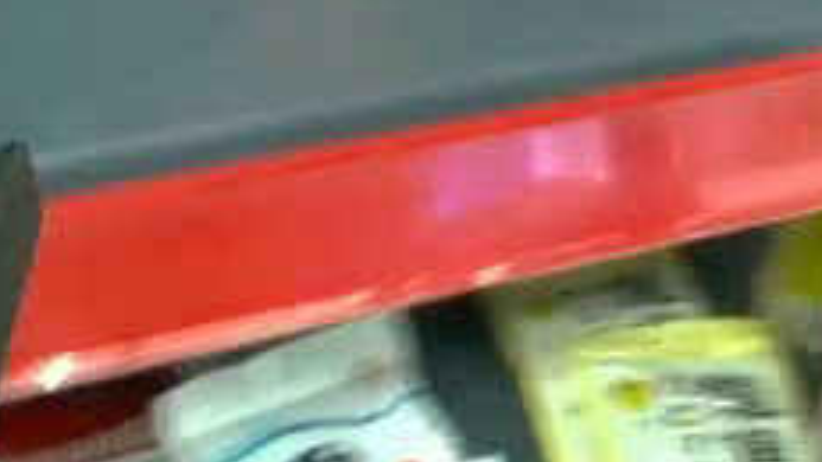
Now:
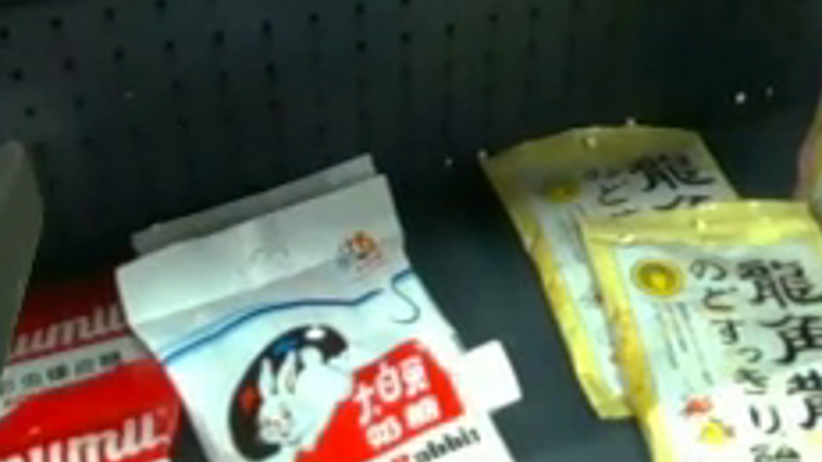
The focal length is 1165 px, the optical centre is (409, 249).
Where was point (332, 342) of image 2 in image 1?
[340, 461]
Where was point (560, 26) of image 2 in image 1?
hidden
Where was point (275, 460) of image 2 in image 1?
out of view
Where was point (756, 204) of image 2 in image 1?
[717, 322]
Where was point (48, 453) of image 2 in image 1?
out of view
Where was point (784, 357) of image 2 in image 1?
out of view
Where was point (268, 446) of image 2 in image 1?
out of view
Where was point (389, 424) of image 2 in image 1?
out of view
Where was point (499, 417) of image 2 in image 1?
out of view
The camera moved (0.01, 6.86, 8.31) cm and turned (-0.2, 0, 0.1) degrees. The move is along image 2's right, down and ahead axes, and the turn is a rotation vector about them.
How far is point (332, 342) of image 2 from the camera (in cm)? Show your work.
Same point in image 1: (340, 461)
Lens distortion: small
Without the rotation = (340, 461) rotated by (0.2, 0, -0.1) degrees = (340, 457)
Parallax in y = 457 - 342 = 115 px
Pixels from centre = 457 - 249 = 208 px
Depth = (focal length * move down - pixels from centre * move ahead) / parallax = (1165 * 6.86 - 208 * 8.31) / 115 = (7991.9 - 1728.48) / 115 = 6263.42 / 115 = 54.5 cm
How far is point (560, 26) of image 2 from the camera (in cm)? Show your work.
Same point in image 1: hidden, so can't triangulate
Depth by eye ≈ 64.5 cm
